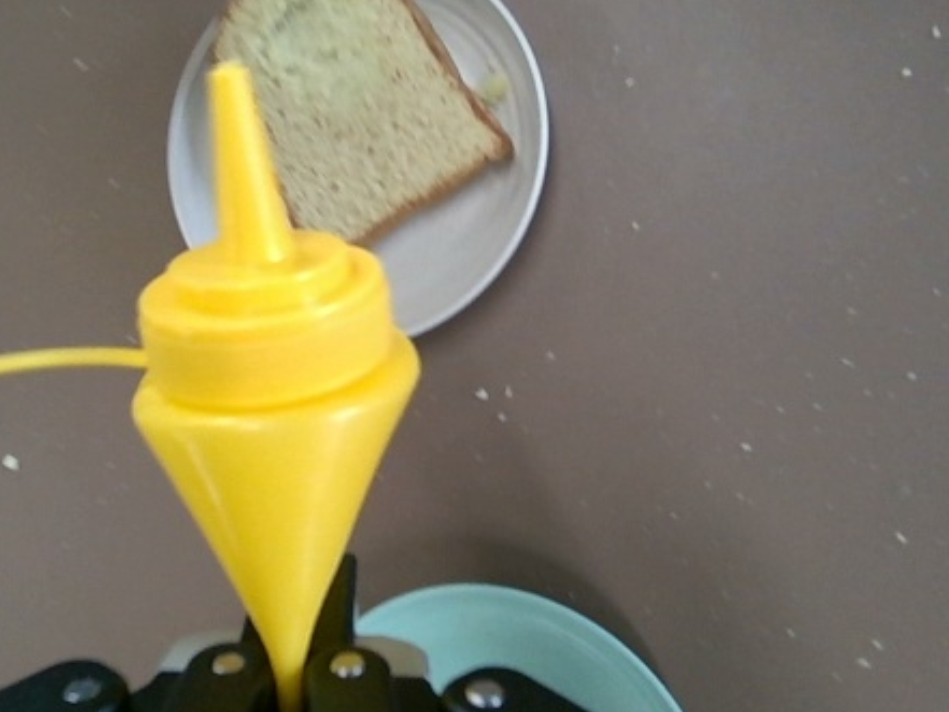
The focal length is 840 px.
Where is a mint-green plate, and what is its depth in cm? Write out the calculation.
Pixel: (579, 652)
Opposite edges: (373, 606), (678, 706)
Apparent span = √((678 − 373)² + (706 − 606)²) = 321 px
Actual span ≈ 13.8 cm
Depth = focal length × actual span / apparent span = 840 × 13.8 / 321 = 36.1 cm
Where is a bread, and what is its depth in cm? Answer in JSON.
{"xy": [353, 95], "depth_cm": 40.1}
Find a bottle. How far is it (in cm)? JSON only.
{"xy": [280, 405], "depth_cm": 11.2}
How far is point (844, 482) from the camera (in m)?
0.351
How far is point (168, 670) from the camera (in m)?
0.129
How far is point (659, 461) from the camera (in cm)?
37.7
